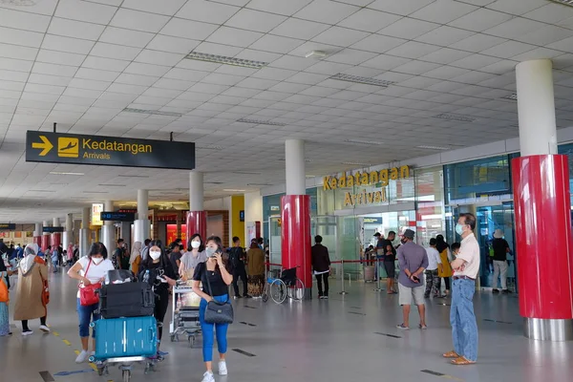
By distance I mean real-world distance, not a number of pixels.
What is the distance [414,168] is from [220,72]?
1115cm

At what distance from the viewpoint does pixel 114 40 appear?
24.3ft

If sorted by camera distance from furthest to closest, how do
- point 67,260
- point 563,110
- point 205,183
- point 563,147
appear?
point 67,260 > point 205,183 > point 563,147 > point 563,110

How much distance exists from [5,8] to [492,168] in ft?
43.6

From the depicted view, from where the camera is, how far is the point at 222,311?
19.3 ft

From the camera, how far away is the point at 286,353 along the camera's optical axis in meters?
7.45

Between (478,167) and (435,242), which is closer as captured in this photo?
(435,242)

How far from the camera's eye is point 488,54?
27.7 ft

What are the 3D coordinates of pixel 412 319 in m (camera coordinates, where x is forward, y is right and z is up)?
(10.47, 2.25, -2.30)

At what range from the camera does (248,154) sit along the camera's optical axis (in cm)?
1702

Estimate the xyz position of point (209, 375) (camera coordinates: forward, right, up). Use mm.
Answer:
(5805, -762, -1832)

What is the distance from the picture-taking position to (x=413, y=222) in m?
18.9

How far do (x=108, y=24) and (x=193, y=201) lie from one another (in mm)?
13682

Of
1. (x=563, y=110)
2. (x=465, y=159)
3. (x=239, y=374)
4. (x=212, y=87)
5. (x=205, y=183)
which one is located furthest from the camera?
(x=205, y=183)

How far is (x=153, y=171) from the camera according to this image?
20.5m

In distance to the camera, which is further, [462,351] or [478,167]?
[478,167]

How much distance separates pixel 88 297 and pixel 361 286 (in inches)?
473

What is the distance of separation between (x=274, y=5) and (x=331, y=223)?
12.9 metres

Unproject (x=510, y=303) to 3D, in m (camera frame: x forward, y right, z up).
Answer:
(12.75, 4.88, -2.44)

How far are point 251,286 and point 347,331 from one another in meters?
6.09

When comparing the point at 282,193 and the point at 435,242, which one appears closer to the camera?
the point at 435,242

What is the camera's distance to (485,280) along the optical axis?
16.3 m

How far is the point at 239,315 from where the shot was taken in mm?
11477
